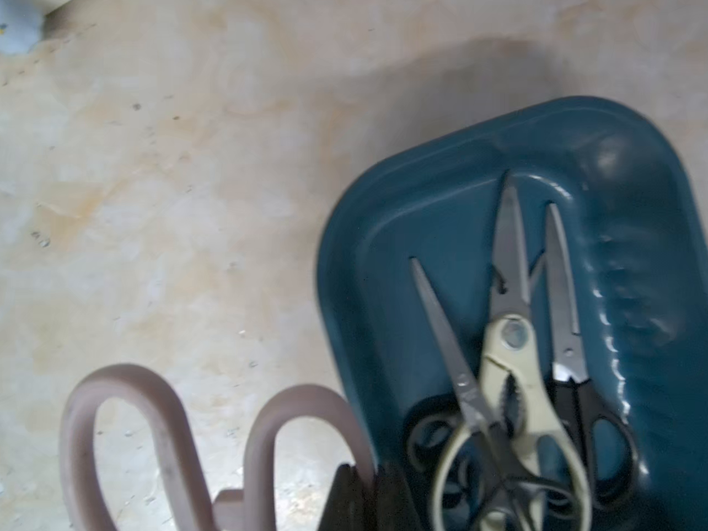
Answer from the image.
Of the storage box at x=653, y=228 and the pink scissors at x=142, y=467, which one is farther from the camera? Between the pink scissors at x=142, y=467 and the storage box at x=653, y=228, the greater distance from the camera belongs to the pink scissors.
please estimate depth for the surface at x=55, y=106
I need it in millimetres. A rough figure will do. Along the camera's viewing axis, the surface at x=55, y=106 is 215 millimeters out.
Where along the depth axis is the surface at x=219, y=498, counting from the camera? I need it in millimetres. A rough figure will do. In camera coordinates, the surface at x=219, y=498 has a depth of 91 millimeters.
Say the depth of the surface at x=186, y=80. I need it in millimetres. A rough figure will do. From the lens, the surface at x=186, y=80 is about 215 millimeters away.
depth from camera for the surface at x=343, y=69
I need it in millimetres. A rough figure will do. The distance from the camera to the surface at x=343, y=69 comes out to 215 millimeters.
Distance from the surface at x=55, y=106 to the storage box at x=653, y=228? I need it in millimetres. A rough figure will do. The storage box at x=653, y=228 and the surface at x=55, y=106 are 321 millimeters apart.
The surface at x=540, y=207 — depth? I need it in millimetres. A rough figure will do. The depth of the surface at x=540, y=207 is 215 millimeters.
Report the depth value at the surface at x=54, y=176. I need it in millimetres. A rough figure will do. Measured from the camera, the surface at x=54, y=176 is 216 millimeters away.
